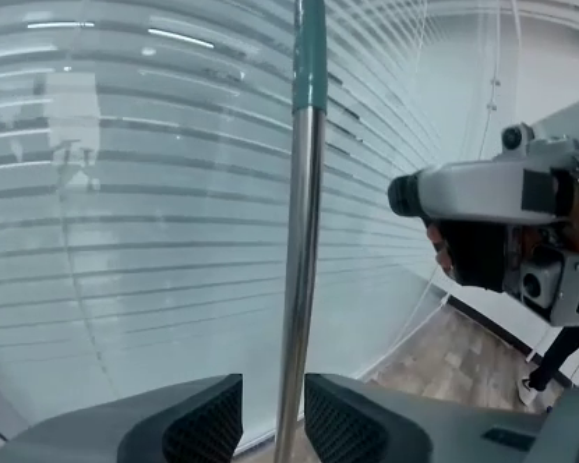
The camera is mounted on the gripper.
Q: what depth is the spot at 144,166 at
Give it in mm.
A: ~138 mm.
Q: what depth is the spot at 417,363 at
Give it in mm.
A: ~825 mm.
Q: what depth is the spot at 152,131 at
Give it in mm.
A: ~134 mm.
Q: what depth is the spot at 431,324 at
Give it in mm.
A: ~1214 mm.
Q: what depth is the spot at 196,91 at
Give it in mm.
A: ~142 mm.
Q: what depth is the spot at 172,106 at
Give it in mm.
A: ~136 mm.
